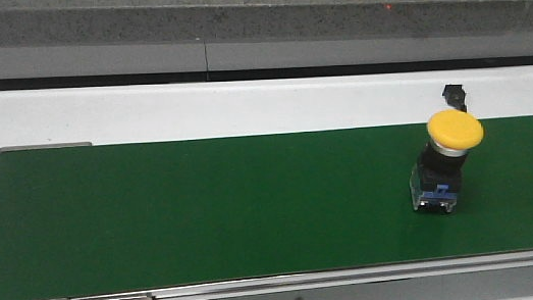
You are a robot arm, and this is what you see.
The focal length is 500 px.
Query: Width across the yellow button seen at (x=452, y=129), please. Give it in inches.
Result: 1.5 in.
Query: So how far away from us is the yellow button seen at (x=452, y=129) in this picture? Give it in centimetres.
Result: 35.2 cm.
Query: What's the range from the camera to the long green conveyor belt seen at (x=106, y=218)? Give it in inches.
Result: 14.9 in.
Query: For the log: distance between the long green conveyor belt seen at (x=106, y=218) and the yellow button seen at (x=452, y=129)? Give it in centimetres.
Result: 26.1 cm.
